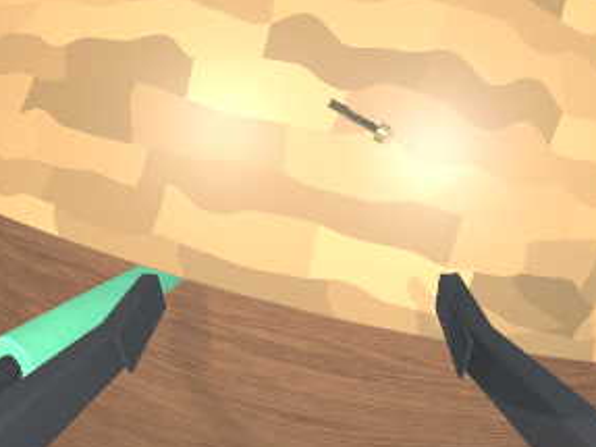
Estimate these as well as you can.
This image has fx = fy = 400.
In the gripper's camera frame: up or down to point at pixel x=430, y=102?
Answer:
up
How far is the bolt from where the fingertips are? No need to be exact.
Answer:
roughly 280 millimeters
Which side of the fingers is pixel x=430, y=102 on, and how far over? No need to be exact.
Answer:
110 millimeters to the right
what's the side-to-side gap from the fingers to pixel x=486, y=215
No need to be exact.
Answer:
170 millimeters to the right
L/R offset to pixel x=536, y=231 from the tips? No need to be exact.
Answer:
231 millimeters to the right
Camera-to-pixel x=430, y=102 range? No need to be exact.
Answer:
roughly 375 millimeters
